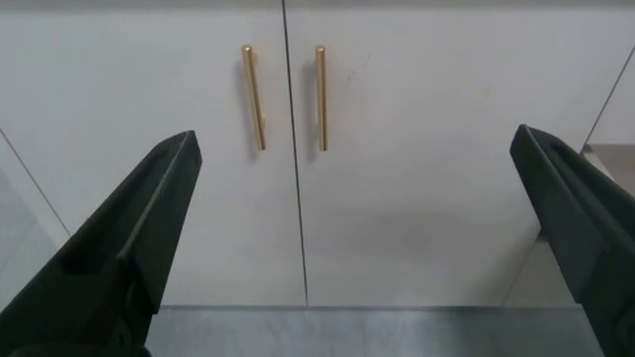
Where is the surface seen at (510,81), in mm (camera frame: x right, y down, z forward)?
(212, -106, 452)

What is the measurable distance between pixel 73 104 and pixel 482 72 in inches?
18.60

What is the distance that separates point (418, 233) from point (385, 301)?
237mm

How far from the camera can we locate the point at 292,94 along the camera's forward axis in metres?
0.476

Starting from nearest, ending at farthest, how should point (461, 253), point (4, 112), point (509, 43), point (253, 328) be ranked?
point (509, 43) → point (4, 112) → point (461, 253) → point (253, 328)

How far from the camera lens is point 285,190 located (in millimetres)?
582

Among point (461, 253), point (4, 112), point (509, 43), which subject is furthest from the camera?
point (461, 253)

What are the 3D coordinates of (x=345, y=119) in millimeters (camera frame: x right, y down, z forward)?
(33, -70, 494)

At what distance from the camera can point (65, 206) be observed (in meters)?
0.633

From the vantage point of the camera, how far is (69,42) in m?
0.446

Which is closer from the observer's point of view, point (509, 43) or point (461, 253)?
point (509, 43)

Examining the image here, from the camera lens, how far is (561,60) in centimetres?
43.3

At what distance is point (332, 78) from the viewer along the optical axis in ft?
1.499

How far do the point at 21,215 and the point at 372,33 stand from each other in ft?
1.914

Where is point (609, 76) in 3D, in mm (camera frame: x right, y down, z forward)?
(319, -111, 444)

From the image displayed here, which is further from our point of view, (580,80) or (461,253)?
(461,253)

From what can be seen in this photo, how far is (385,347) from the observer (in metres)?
0.858

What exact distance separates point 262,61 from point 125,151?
232mm

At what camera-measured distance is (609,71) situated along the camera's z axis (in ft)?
1.443

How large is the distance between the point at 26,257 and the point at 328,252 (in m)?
0.468

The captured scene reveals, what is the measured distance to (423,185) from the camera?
0.566 meters

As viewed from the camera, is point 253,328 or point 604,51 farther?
point 253,328

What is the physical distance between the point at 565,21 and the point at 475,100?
0.116 metres
